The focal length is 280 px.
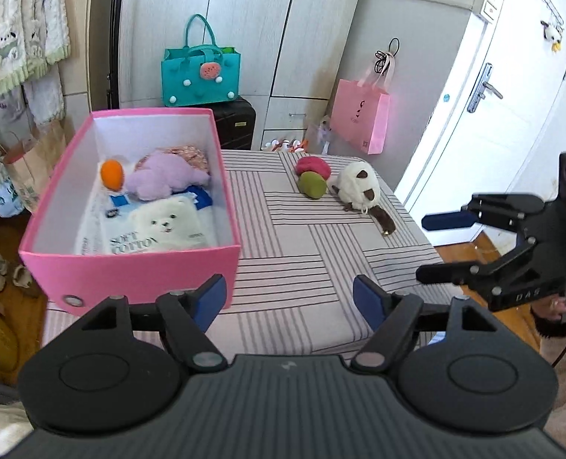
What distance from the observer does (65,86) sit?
2.663 ft

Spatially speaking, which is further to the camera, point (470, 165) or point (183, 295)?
point (470, 165)

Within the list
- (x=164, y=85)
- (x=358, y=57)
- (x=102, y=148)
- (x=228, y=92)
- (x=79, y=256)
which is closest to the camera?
(x=79, y=256)

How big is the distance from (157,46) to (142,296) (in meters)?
1.039

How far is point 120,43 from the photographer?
0.742 metres

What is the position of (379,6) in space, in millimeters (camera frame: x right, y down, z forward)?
(431, -997, 882)

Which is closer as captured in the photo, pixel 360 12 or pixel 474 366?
pixel 474 366

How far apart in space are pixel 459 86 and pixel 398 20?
40.2 centimetres

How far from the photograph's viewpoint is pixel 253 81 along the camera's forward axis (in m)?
1.117

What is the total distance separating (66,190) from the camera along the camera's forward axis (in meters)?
0.256

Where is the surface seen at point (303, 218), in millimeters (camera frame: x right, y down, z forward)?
(32, -18, 430)

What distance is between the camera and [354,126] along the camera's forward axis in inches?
43.04

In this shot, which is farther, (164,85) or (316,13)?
(316,13)

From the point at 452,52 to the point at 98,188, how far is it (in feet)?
3.372

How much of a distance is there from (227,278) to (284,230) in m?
0.170

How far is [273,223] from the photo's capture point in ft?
1.334

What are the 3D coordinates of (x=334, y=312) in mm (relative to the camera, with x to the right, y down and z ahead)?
(61, 100, 321)

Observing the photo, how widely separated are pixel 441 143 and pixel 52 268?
1130mm

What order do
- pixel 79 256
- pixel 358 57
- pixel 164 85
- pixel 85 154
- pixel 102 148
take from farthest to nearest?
pixel 358 57 > pixel 164 85 > pixel 102 148 > pixel 85 154 > pixel 79 256

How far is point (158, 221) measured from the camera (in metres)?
0.312

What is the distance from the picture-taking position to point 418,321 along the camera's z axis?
8.7cm

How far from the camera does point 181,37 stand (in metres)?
0.842

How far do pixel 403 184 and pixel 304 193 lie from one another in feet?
2.312
